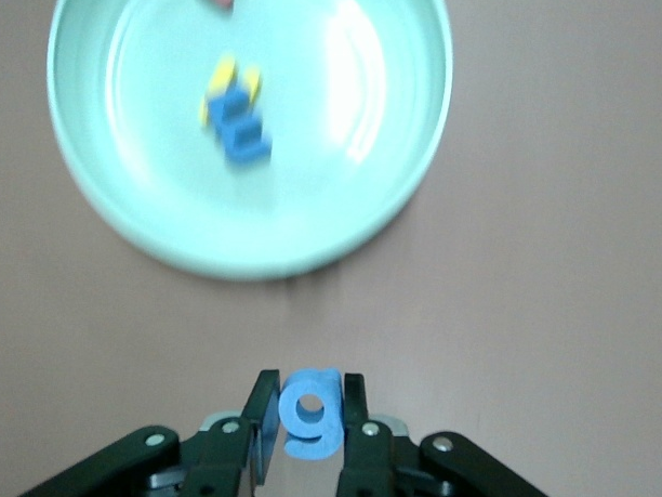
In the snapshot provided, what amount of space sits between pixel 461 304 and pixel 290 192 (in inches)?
4.41

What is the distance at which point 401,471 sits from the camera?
106 mm

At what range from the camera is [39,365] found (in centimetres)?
23.7

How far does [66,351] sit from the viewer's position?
23.6cm

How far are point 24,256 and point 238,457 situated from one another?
205 mm

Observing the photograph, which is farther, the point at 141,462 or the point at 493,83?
the point at 493,83

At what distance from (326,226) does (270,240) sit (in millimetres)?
30

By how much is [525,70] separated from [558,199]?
73 millimetres

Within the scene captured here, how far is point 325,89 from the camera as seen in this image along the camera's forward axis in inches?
8.94

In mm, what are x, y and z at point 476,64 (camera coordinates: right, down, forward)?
(80, -101, 228)

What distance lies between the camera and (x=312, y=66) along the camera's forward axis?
0.23m

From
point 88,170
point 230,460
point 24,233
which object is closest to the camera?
point 230,460

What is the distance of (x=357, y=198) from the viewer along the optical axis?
8.72 inches

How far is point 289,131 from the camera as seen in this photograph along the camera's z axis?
22.7cm

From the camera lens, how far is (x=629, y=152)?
22.6cm

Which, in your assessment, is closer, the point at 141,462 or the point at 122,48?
the point at 141,462

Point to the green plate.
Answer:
(409, 192)

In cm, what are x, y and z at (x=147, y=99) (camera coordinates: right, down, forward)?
(-9.9, -8.1, 22.8)
